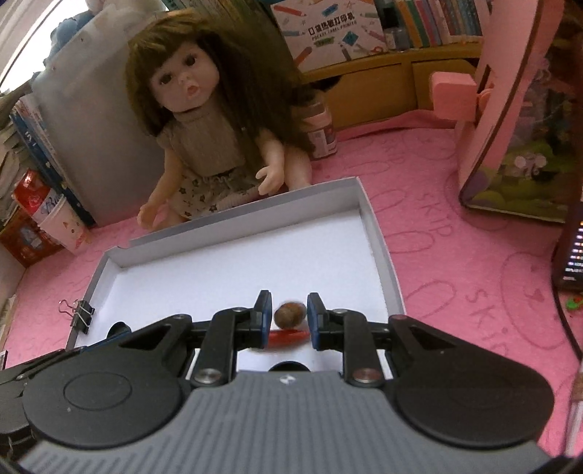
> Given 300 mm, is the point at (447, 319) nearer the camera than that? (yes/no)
Yes.
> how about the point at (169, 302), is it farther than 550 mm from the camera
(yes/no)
No.
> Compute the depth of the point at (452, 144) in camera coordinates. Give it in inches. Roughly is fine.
About 10 in.
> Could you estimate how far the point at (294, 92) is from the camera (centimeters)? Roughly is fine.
About 26 cm.
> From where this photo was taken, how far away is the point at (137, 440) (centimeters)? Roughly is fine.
About 3 cm.
